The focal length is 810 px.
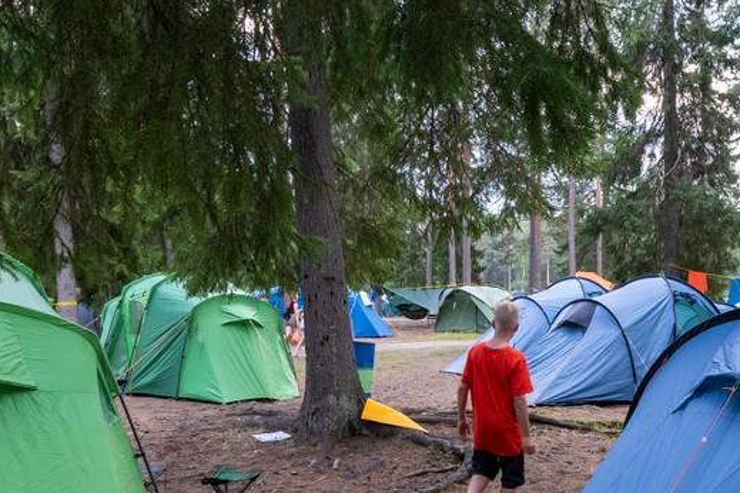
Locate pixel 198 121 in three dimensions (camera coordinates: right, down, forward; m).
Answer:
(-0.55, -0.40, 2.89)

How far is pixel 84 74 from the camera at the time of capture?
299 cm

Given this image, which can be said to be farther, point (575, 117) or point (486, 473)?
point (486, 473)

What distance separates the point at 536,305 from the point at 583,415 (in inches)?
117

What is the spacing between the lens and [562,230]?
126ft

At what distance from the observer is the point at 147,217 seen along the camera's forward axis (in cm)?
488

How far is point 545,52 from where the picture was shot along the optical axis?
126 inches

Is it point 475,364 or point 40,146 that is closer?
point 40,146

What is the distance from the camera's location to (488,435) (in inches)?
204

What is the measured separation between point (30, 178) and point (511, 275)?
219ft

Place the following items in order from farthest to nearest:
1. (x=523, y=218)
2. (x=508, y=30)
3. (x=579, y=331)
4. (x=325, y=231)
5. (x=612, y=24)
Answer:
(x=579, y=331)
(x=523, y=218)
(x=325, y=231)
(x=612, y=24)
(x=508, y=30)

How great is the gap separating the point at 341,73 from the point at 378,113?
3.66 metres

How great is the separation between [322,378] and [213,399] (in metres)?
3.85

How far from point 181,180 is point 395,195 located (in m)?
5.95

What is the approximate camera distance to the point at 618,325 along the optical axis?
10396 mm

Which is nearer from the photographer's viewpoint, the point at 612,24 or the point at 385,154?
the point at 612,24

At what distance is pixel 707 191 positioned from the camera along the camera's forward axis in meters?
20.5

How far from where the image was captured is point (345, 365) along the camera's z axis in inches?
312

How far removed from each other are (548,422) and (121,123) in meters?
7.11

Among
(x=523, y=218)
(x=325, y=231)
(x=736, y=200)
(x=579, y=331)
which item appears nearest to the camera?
(x=325, y=231)

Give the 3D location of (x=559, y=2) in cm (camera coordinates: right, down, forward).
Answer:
(87, -109, 371)

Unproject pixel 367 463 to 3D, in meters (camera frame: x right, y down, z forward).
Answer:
(-0.01, 1.98, 7.24)

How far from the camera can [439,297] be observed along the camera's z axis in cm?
3061
